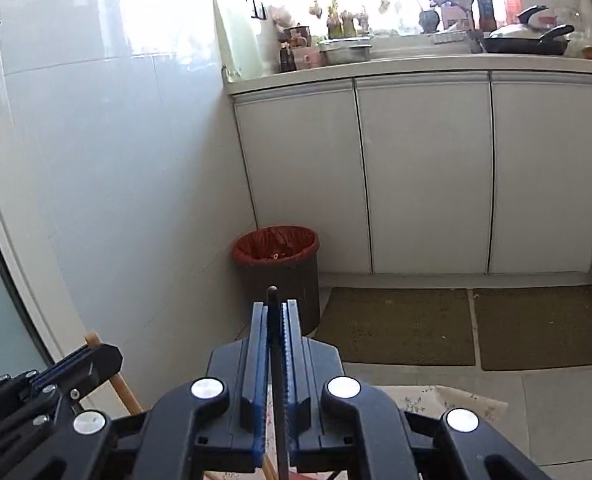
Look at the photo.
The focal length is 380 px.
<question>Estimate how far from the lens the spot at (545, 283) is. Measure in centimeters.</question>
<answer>The camera is separated from the spot at (545, 283) by 111.0 centimeters.</answer>
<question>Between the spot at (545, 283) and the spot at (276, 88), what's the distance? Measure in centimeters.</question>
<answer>Straight-line distance, the spot at (545, 283) to the spot at (276, 88): 112.0 centimeters.</answer>
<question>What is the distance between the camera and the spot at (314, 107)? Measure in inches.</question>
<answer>From the lens, the spot at (314, 107) is about 42.7 inches away.</answer>
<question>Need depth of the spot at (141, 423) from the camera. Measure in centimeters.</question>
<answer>In camera coordinates, the spot at (141, 423) has a depth of 7.1 centimeters.</answer>
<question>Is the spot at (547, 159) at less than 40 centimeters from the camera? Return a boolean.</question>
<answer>false</answer>
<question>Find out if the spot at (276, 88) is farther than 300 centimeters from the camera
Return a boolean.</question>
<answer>false</answer>
